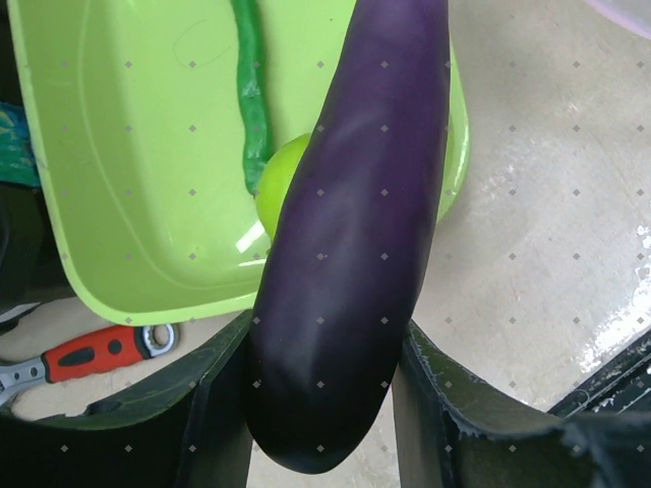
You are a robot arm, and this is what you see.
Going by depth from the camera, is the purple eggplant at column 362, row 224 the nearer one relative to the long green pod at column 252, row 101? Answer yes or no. Yes.
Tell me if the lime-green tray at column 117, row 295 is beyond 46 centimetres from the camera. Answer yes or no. No.
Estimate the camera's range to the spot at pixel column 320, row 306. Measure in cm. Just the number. 10.8
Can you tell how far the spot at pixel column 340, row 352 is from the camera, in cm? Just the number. 10.8
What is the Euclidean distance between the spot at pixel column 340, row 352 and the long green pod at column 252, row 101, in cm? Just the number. 26.3
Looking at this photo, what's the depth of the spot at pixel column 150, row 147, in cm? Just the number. 37.7
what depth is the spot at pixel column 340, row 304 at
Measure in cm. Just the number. 10.9
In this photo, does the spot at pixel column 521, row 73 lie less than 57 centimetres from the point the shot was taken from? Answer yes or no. Yes.
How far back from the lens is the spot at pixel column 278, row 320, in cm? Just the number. 11.1
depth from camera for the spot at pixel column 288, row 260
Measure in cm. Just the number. 11.6
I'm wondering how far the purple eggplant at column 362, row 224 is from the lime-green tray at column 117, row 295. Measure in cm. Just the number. 24.6
